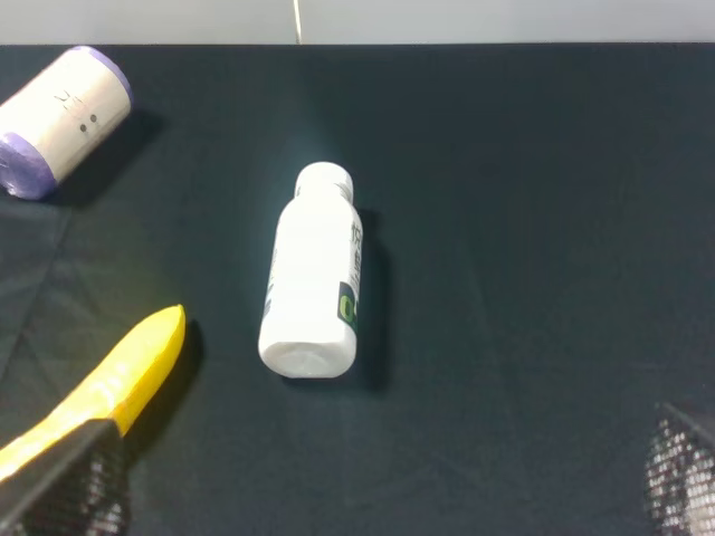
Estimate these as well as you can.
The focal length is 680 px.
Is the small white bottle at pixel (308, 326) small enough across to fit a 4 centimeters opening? no
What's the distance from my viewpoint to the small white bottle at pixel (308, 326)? It's about 39.3 centimeters away.
